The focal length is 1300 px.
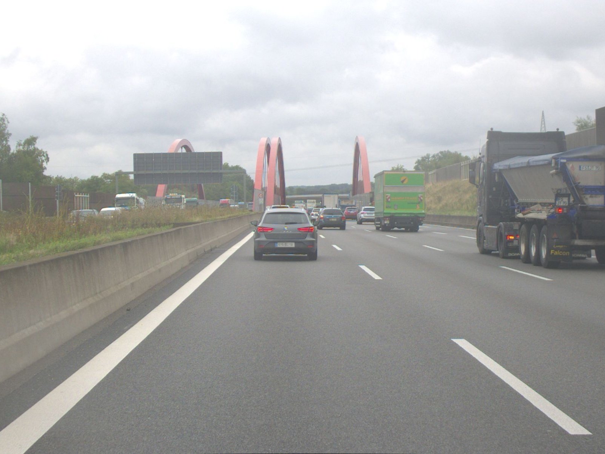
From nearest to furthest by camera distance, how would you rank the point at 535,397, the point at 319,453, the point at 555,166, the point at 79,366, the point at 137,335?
1. the point at 319,453
2. the point at 535,397
3. the point at 79,366
4. the point at 137,335
5. the point at 555,166

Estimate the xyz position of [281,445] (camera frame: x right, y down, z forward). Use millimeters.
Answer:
(-137, 1383, 8268)

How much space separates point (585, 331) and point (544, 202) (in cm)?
2056

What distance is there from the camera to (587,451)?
26.6 feet

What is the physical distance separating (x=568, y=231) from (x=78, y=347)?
61.1 ft

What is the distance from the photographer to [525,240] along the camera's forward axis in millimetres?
35834

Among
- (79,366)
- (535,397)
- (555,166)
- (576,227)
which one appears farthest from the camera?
(555,166)

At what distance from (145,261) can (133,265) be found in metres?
1.72

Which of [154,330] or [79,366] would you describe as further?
[154,330]

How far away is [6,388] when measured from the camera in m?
10.6

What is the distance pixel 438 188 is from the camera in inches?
3094

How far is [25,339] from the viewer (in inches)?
461

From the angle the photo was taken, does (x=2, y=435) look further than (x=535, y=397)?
No

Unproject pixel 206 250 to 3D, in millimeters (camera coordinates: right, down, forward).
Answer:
(-2622, 638, 35423)

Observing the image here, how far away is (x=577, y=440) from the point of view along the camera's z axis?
838 centimetres

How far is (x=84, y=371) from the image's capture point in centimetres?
1158

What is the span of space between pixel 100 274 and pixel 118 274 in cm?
187

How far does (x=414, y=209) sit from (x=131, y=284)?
196 feet

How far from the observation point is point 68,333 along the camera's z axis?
13.7 metres

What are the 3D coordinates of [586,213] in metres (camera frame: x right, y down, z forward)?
(6.51, -0.30, 29.74)

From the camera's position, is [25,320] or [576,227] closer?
[25,320]

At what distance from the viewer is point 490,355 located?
13170 mm

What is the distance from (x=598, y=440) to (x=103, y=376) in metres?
4.77
